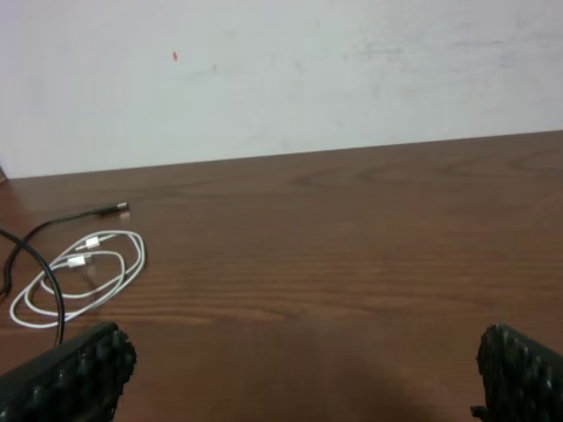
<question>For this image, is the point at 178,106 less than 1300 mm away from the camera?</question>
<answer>yes</answer>
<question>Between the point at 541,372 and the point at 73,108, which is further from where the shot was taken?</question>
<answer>The point at 73,108 is the more distant one.</answer>
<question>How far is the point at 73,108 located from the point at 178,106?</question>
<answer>About 165 mm.</answer>
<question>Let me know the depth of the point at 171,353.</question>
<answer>308 mm, roughly.</answer>
